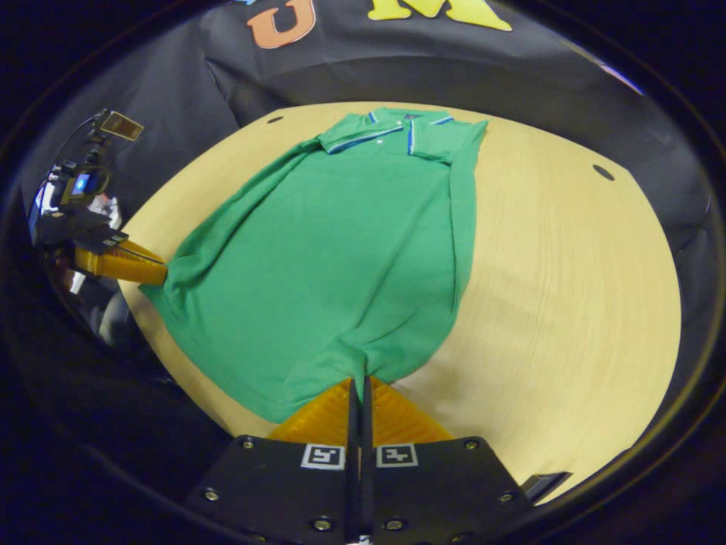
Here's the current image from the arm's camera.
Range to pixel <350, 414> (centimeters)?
The distance between the lens and pixel <350, 414> is 9.6 centimeters.
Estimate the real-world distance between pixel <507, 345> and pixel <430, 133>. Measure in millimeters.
The real-world distance between pixel <507, 345> and pixel <430, 133> is approximately 383 millimeters.
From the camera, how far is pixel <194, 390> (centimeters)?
Pixel <194, 390> is at a depth of 16.2 centimeters.
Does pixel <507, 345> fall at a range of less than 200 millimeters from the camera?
Yes
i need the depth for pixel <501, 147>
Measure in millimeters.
Seen from the camera, pixel <501, 147> lies at a depth of 306 millimeters.
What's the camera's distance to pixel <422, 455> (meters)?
Seen from the camera, pixel <422, 455> lies at a depth of 0.059 meters.
